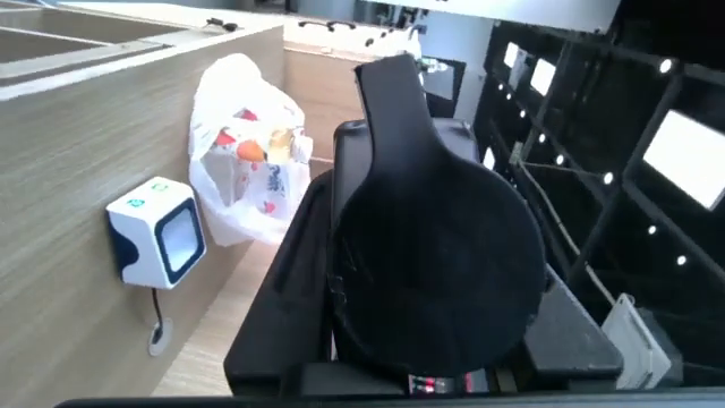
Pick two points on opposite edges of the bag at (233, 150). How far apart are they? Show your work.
Physical size ~ 17.5 cm
Edge pixels: (189, 150), (310, 150)
Size in the image = 310 - 189 = 121 px
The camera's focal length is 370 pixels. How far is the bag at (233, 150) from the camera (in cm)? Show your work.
Distance = focal length * physical size / size in the image = 370 * 17.5 / 121 = 53.5 cm
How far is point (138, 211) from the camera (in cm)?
41.7
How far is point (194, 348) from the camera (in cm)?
63.4
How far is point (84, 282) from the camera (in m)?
0.405
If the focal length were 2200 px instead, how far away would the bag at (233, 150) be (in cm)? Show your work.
Distance = focal length * physical size / size in the image = 2200 * 17.5 / 121 = 318.2 cm
